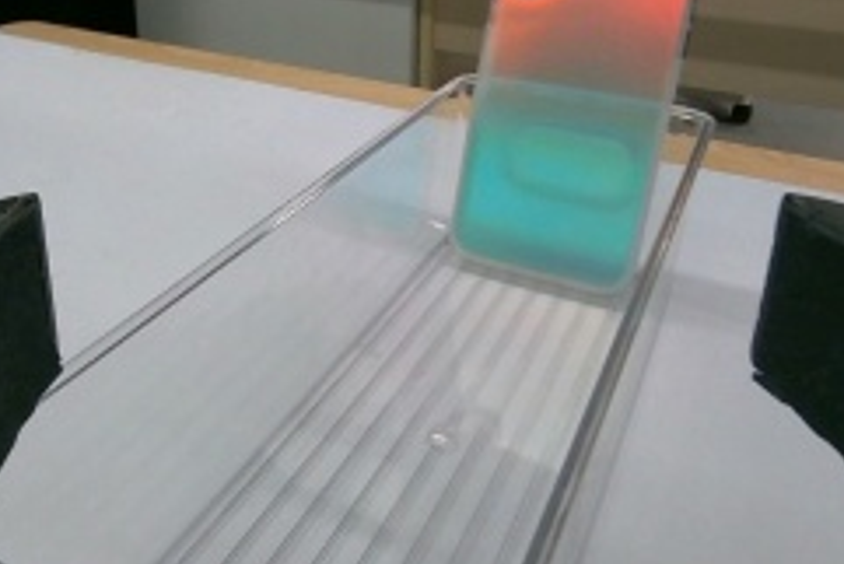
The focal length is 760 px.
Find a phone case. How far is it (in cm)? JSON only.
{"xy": [586, 85], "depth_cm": 28.8}
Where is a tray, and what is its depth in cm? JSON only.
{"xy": [418, 439], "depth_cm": 23.2}
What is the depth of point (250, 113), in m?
0.483
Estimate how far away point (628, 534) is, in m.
0.200
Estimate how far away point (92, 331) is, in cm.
28.2
